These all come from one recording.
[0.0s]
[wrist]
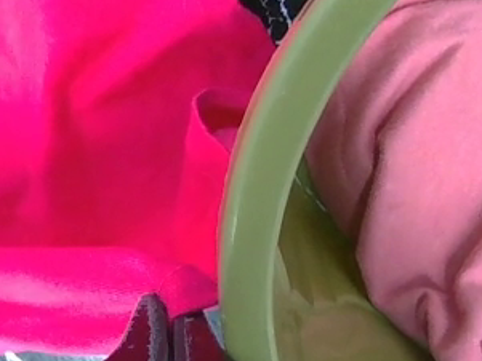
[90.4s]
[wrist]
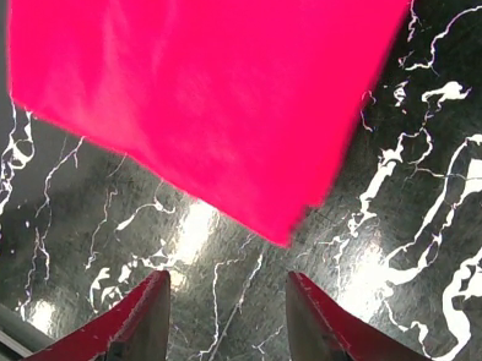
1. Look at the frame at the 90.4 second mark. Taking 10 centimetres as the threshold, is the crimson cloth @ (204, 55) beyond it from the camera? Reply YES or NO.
YES
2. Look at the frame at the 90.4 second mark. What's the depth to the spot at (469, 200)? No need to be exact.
About 27 centimetres from the camera.
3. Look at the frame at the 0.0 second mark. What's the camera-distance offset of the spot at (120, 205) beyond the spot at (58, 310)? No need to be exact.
Something like 4 centimetres.
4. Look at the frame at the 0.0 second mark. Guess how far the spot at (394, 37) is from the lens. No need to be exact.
Somewhere near 21 centimetres.
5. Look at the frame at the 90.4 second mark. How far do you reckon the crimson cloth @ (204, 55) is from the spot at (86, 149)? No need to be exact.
About 12 centimetres, straight-line.
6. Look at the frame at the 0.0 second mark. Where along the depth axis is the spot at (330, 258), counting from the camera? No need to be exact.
About 24 centimetres from the camera.
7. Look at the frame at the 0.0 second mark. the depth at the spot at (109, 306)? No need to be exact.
Depth: 23 centimetres.
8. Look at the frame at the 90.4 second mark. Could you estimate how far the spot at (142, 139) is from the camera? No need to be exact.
Its depth is about 32 centimetres.
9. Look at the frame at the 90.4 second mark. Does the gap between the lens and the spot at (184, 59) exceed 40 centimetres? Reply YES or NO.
NO
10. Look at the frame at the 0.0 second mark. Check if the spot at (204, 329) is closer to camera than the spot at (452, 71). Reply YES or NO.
YES
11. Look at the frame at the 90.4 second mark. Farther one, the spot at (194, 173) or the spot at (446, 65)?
That's the spot at (194, 173).
